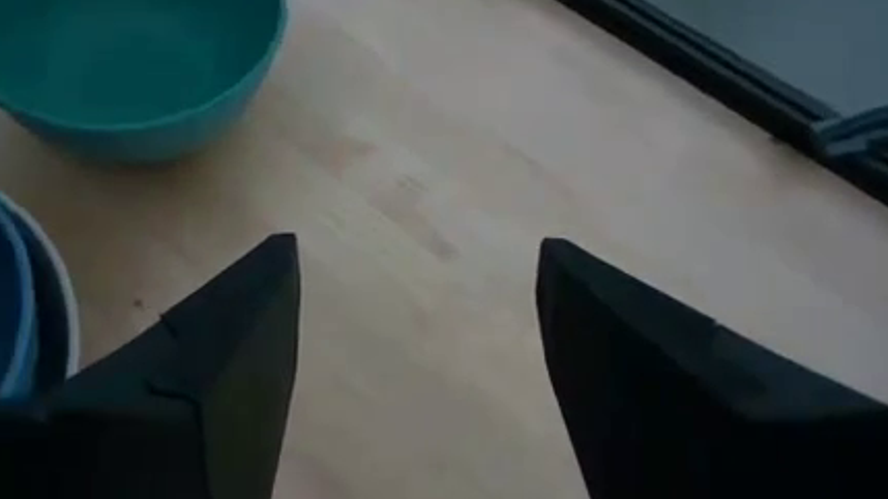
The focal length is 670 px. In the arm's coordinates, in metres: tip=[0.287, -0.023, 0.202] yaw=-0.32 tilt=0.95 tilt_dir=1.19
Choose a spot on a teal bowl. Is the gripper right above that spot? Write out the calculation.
Teal bowl: at (119, 3)
Where the gripper would land: (330, 473)
Error right in the image: about -0.127 m
Error up in the image: about 0.233 m
Image right, in the arm's axes = (cos(yaw), sin(yaw)) = (cos(-0.32), sin(-0.32)) = (0.949, -0.315)
Image up, in the arm's axes = (-sin(yaw), cos(yaw)) = (0.315, 0.949)
Move = error right * image right + error up * image up = -0.127 * (0.949, -0.315) + 0.233 * (0.315, 0.949) = (-0.047, 0.261) m
Target = tip + move = (0.287, -0.023) + (-0.047, 0.261) = (0.240, 0.238) m
Distance to move = sqrt((-0.047)^2 + 0.261^2) = 0.265 m
Lined up (within 0.02 m)? 0.265 >= 0.02, so no
